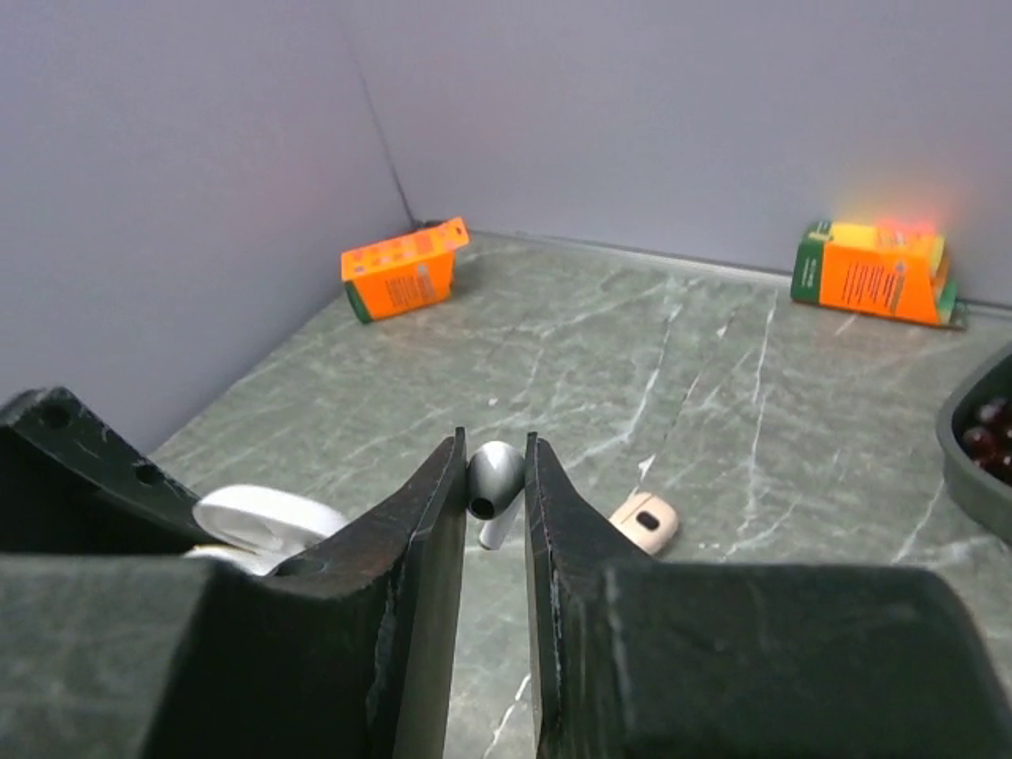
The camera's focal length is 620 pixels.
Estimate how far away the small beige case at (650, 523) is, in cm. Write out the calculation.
Physical size ≈ 4.3 cm
Edges: (628, 501), (668, 541)
Size in the image = √((668 − 628)² + (541 − 501)²) = 57 px
Distance = focal length × physical size / size in the image = 620 × 4.3 / 57 = 46.8 cm
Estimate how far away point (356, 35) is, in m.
0.81
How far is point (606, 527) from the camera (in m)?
0.09
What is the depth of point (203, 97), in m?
0.68
